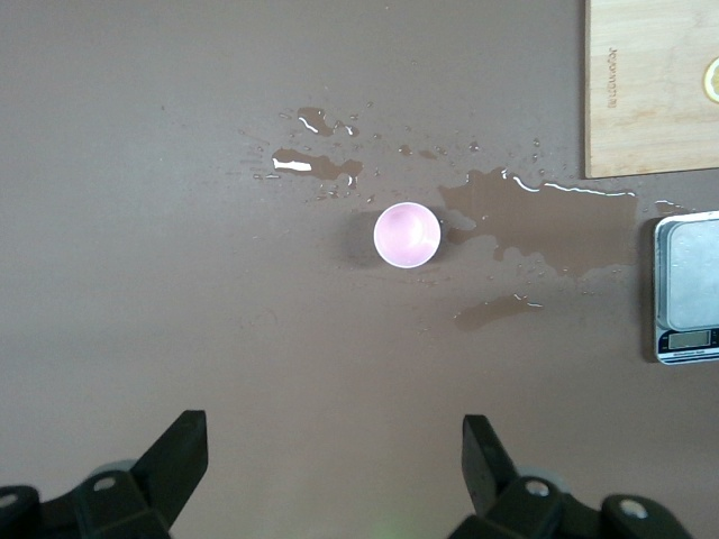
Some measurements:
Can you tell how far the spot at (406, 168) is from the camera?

574 millimeters

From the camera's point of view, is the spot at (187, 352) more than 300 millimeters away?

yes

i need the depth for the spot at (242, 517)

673 millimeters

